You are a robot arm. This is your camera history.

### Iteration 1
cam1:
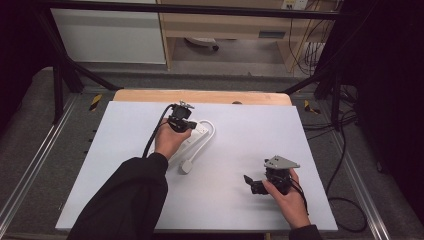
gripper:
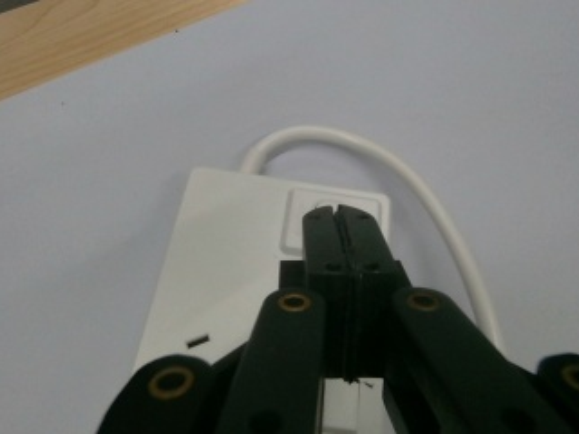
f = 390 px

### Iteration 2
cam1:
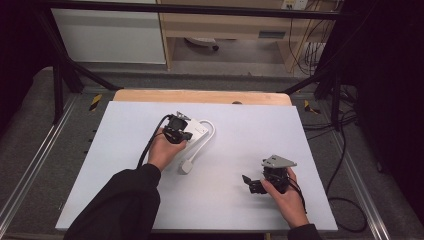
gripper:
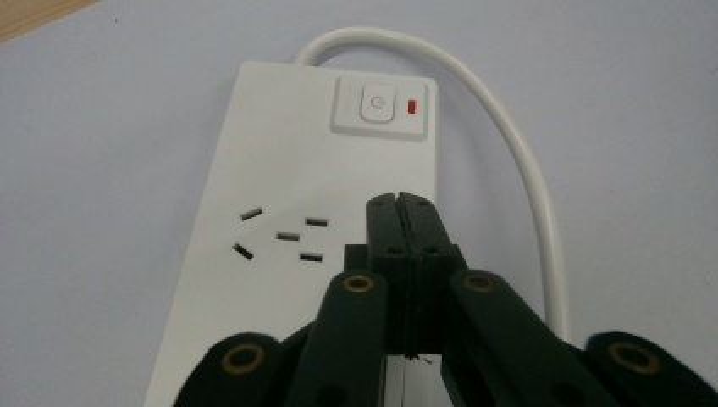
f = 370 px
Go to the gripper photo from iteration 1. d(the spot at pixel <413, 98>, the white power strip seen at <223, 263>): 145 mm
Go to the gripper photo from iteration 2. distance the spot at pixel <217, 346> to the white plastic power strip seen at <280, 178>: 82 mm
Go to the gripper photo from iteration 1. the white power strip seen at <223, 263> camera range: 147 mm
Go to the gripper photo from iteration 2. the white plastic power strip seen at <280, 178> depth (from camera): 135 mm
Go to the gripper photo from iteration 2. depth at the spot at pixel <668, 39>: 203 mm
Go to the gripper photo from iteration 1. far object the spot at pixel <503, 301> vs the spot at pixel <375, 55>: The spot at pixel <375, 55>
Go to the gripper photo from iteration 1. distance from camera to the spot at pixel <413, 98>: 220 mm
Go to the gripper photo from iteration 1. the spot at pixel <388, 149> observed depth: 204 mm
